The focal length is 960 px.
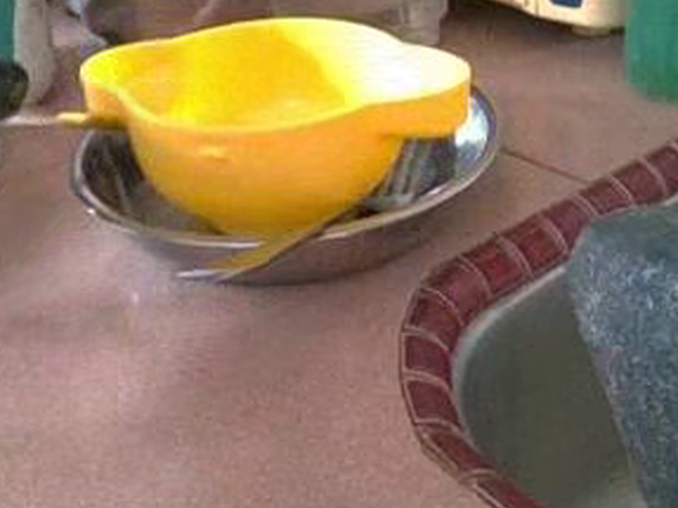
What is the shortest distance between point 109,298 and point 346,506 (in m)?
0.127

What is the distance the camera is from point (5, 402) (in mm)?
287

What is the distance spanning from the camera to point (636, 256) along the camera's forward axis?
3.63 inches

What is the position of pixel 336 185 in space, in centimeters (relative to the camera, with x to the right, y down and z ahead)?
(-0.2, -2.3, 31.1)

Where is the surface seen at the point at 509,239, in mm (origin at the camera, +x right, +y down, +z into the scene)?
(59, -6, 349)

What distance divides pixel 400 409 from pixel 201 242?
0.293ft

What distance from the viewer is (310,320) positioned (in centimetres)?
31.2

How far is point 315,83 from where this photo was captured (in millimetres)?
370

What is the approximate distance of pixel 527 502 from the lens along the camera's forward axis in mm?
248

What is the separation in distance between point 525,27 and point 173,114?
0.753ft

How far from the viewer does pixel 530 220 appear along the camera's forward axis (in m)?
0.358

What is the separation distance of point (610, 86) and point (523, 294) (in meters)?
0.148

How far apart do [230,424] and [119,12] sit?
0.309 metres

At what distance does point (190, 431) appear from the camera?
273 millimetres

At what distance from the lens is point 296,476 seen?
0.840ft

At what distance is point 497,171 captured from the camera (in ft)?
1.275

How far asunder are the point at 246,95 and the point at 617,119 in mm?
158

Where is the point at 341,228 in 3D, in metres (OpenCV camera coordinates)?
(0.000, -0.009, 0.318)
